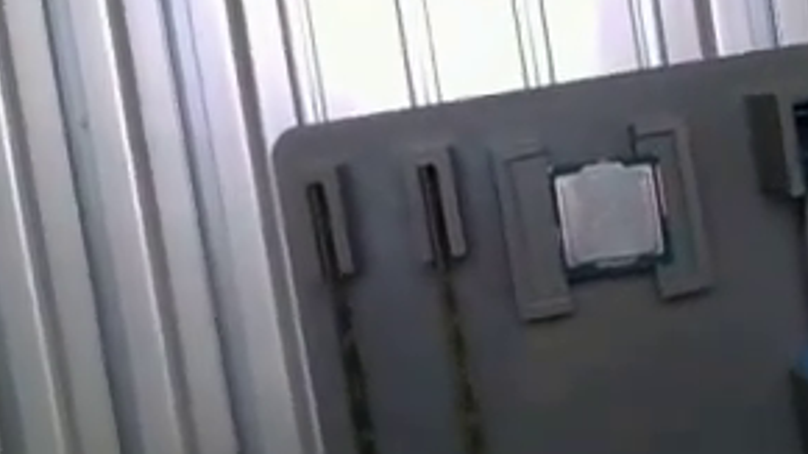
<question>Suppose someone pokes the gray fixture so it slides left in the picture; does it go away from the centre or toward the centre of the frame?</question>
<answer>toward the centre</answer>
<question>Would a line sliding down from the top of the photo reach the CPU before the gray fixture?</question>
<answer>yes</answer>
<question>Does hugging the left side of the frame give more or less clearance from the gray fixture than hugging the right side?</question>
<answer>more</answer>
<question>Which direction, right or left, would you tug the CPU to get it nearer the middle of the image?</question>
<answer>left</answer>
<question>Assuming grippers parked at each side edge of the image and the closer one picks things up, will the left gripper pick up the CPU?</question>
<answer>no</answer>
